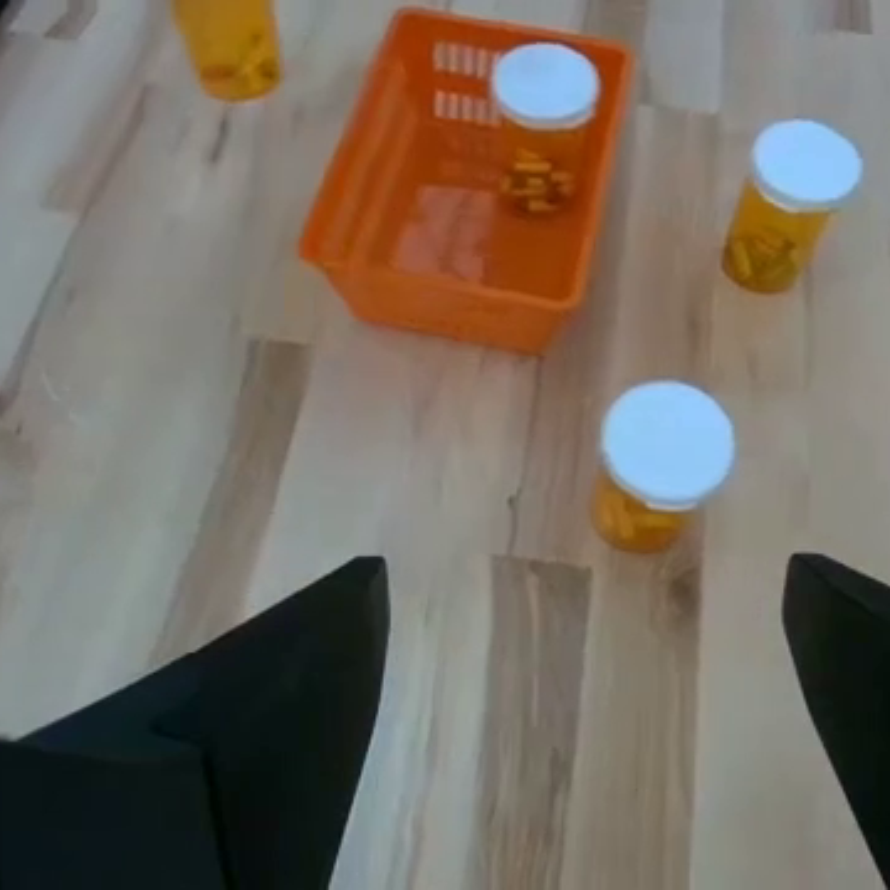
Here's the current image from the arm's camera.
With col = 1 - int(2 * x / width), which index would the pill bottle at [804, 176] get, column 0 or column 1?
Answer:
column 0
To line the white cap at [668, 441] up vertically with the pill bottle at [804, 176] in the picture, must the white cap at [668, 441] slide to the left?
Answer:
no
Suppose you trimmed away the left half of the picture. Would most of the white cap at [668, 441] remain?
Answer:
yes
